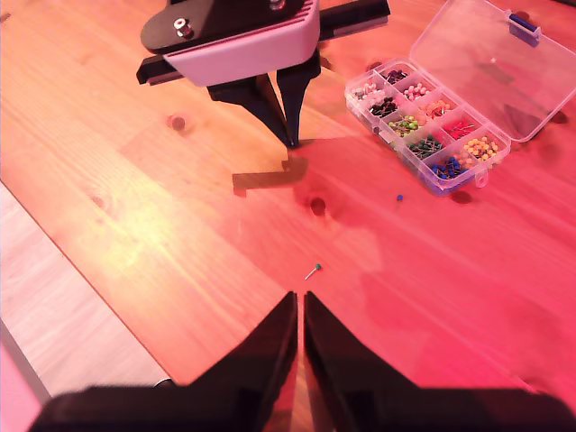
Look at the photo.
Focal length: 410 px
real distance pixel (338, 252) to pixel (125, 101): 25.9 cm
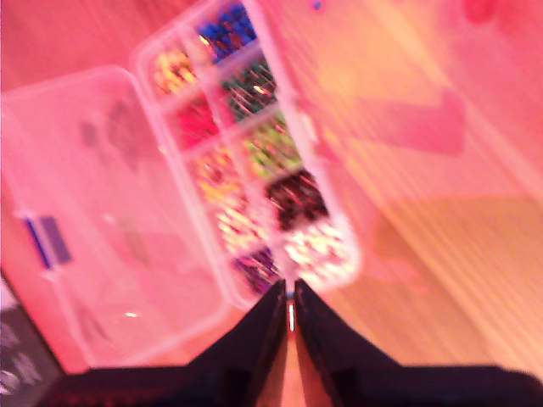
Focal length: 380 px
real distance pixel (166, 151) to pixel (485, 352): 16.2 cm
